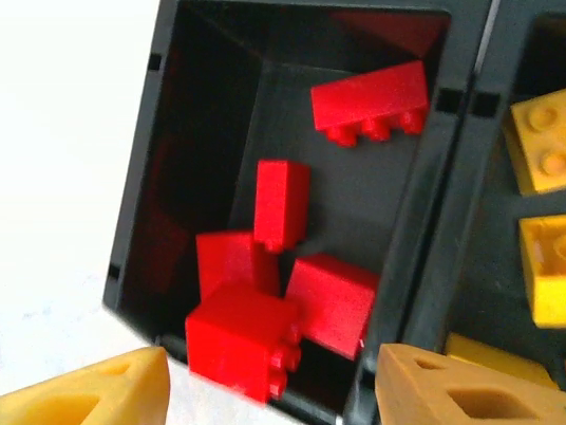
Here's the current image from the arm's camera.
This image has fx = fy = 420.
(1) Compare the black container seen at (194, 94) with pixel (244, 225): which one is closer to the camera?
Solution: The black container seen at (194, 94).
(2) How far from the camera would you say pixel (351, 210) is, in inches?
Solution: 8.3 in.
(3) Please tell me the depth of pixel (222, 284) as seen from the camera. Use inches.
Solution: 7.6 in.
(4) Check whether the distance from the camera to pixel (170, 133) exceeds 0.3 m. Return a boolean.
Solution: False
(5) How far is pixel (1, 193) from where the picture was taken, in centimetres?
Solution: 32.7 cm.
